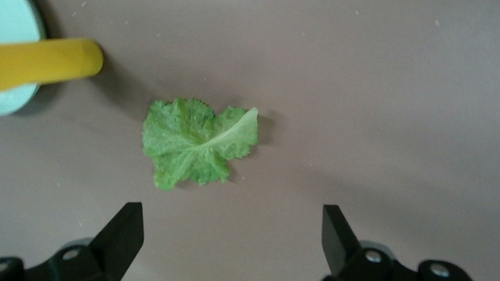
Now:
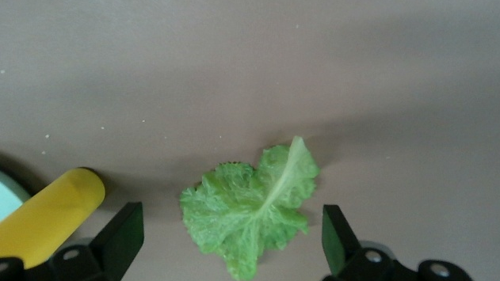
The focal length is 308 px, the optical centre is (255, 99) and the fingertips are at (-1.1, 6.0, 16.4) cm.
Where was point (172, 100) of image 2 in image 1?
[187, 32]
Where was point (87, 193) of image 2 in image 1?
[89, 60]
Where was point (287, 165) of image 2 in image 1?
[236, 123]
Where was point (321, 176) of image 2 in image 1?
[257, 149]
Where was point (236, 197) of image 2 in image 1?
[190, 127]
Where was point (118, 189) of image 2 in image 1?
[111, 72]
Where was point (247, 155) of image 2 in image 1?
[215, 103]
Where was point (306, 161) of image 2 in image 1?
[251, 129]
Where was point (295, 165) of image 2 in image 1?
[242, 127]
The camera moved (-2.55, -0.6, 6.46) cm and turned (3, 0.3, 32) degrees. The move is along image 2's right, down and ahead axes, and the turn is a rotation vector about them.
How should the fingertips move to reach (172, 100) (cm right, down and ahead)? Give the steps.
Match in image 1: (187, 32)
Lens distortion: small
With the camera's turn undone = (187, 32) rotated by (-3, -0.3, -32) degrees = (165, 94)
Parallax in x = 165 − 172 = -7 px, too small to triangulate
Depth by eye ≈ 28.1 cm
Right of the camera = (x − centre x) × depth / focal length = (172 − 255) × 28.1 / 308 = -7.6 cm
Down from the camera = (y − centre y) × depth / focal length = (100 − 99) × 28.1 / 308 = 0.1 cm
Offset = (right, down, depth) − fingertips = (-7.6, 0.1, 28.1) − (-1.1, 6.0, 16.4) = (-6.5, -5.9, 11.7) cm
Is that point where the fingertips would close? no
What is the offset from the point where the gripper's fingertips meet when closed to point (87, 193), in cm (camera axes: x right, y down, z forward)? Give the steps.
Match in image 1: (89, 60)
Lens distortion: small
With the camera's turn undone = (89, 60) rotated by (-3, -0.3, -32) degrees = (96, 170)
Parallax in y = 170 − 193 = -23 px
Pixels from centre = 170 − 99 = 71 px
Depth = (focal length × move down − pixels from centre × move ahead) / parallax = (308 × (-0.6) − 71 × 6.46) / (-23) = (-184.8 − 458.66) / (-23) = -643.46 / (-23) = 28.0 cm
Right of the camera ≈ -15.5 cm
Down from the camera ≈ 8.7 cm
Offset = (right, down, depth) − fingertips = (-15.5, 8.7, 28.0) − (-1.1, 6.0, 16.4) = (-14.4, 2.7, 11.6) cm
Is that point where the fingertips would close? no
